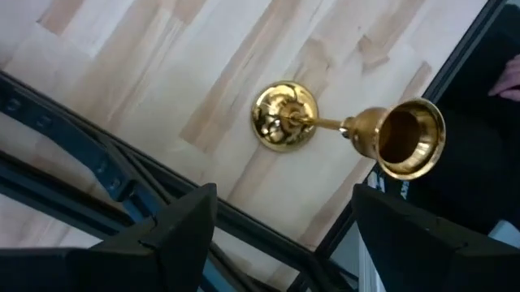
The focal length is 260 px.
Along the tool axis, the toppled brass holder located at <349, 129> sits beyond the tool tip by 28 millimetres.
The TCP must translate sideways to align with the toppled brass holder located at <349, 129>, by 33 millimetres to the right.
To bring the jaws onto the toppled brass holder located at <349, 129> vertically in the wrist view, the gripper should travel 20 millimetres up.
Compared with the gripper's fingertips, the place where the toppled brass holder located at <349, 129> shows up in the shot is higher.
